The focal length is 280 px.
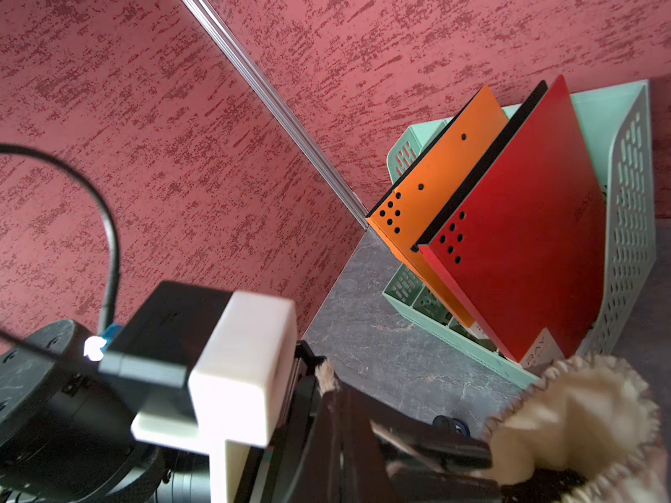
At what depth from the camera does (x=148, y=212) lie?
0.619 m

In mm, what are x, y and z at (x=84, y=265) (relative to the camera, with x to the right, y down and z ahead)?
(-498, 26, 563)

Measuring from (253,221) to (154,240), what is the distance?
0.755ft

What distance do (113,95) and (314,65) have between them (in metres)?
0.413

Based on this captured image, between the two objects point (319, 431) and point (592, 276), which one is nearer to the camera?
point (319, 431)

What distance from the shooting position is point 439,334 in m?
0.518

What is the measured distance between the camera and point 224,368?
0.245 feet

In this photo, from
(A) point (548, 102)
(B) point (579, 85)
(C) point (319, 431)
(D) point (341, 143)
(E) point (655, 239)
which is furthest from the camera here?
(D) point (341, 143)

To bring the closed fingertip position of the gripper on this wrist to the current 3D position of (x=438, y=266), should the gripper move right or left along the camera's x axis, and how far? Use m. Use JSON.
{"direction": "right", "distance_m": 0.103}

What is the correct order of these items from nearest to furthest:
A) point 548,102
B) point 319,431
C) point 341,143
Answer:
point 319,431 < point 548,102 < point 341,143

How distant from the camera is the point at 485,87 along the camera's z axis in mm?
372

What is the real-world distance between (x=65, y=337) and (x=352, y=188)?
0.833 meters

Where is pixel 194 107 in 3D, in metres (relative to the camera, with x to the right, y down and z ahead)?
(-0.328, -0.313, 0.654)

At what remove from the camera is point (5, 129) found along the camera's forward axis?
19.18 inches

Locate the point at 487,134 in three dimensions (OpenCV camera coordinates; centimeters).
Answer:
(20.8, -14.9, 38.2)

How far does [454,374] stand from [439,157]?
1.132 feet

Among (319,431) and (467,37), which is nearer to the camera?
(319,431)

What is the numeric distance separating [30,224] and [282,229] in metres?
0.498

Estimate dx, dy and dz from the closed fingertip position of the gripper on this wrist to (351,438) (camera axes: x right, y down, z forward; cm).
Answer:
(0.3, -0.4, -2.2)

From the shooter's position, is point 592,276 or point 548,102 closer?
point 548,102

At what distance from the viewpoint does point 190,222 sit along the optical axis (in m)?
0.670

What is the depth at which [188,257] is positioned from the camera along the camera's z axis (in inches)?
26.50

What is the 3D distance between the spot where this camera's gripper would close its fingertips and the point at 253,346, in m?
0.038

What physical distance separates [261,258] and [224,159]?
10.02 inches

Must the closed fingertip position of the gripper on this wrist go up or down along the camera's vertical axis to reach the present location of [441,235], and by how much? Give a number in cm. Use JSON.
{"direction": "up", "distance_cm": 6.3}

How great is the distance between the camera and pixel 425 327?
0.551 m

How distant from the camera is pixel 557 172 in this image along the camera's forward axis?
12.61 inches
